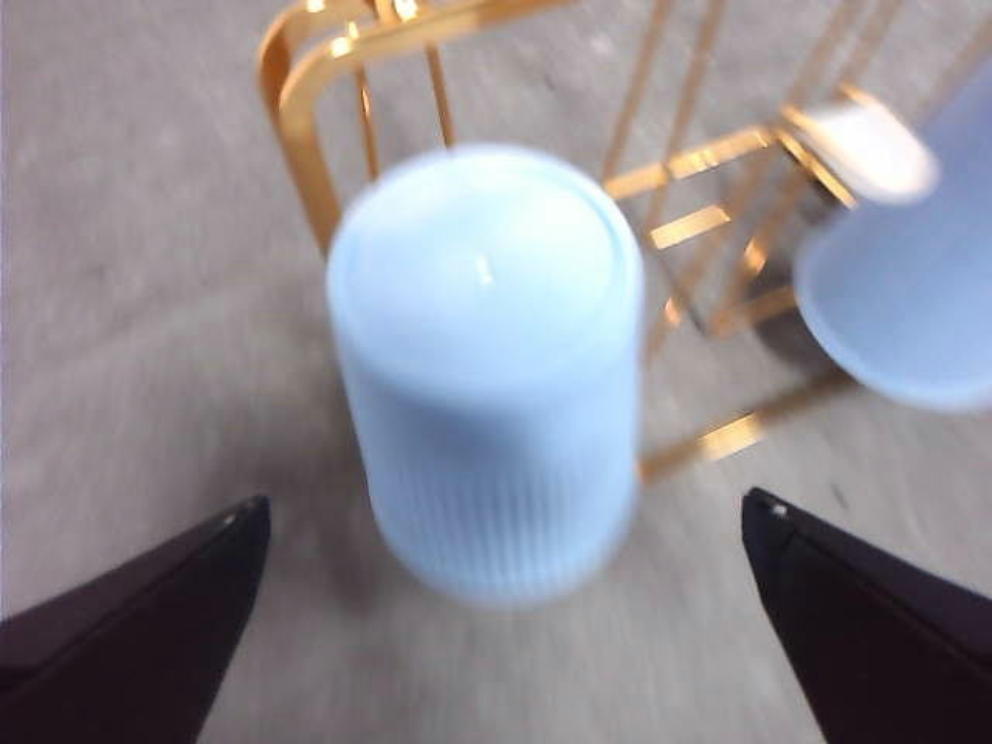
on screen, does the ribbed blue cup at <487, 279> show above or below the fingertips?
above
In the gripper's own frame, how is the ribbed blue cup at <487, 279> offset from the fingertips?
0.1 in left, 1.7 in up, 0.6 in forward
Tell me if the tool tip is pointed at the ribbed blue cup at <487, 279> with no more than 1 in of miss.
no
